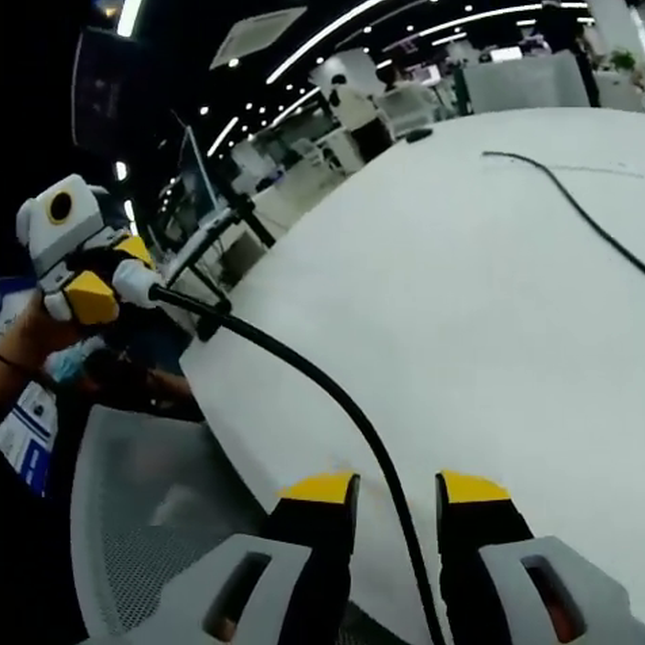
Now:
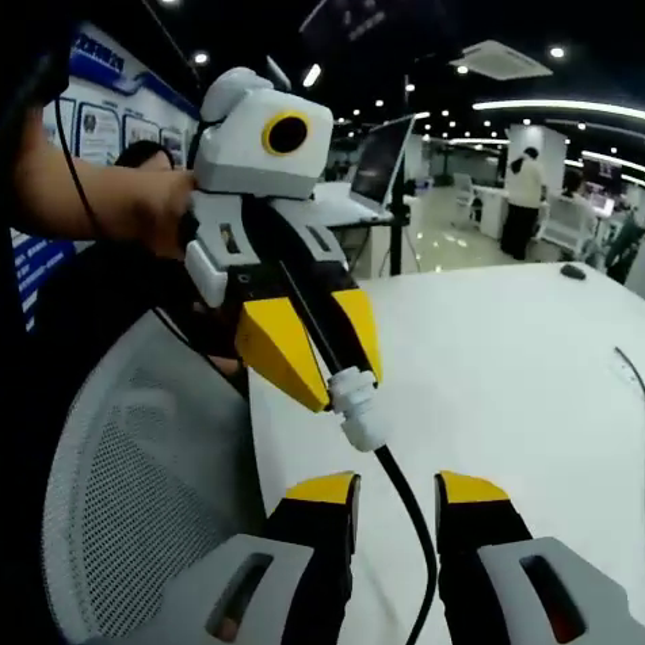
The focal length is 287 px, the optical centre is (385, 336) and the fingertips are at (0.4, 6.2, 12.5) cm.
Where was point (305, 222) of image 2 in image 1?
[104, 238]
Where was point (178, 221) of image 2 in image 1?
[40, 304]
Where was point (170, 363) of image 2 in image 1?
[128, 434]
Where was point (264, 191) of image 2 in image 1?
[74, 245]
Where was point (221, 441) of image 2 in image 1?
[200, 466]
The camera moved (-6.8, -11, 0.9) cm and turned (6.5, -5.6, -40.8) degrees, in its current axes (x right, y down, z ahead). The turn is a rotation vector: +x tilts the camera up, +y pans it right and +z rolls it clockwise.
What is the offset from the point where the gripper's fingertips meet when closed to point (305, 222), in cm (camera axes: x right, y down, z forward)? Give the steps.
Same point in image 1: (104, 238)
Lens distortion: too large to triangulate
Estimated depth ≈ 15.6 cm
Right of the camera ≈ -4.7 cm
Down from the camera ≈ -6.7 cm
Offset = (right, down, depth) - fingertips = (-4.7, -6.7, 15.6) - (0.4, 6.2, 12.5) = (-5.1, -12.9, 3.1) cm
Would closing now pinch that exact spot? no
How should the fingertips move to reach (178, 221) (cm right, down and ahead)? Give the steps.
Same point in image 1: (40, 304)
Lens distortion: too large to triangulate
Estimated depth ≈ 13.5 cm
Right of the camera ≈ -13.0 cm
Down from the camera ≈ -7.2 cm
Offset = (right, down, depth) - fingertips = (-13.0, -7.2, 13.5) - (0.4, 6.2, 12.5) = (-13.4, -13.4, 1.0) cm
Would closing now pinch that exact spot? no
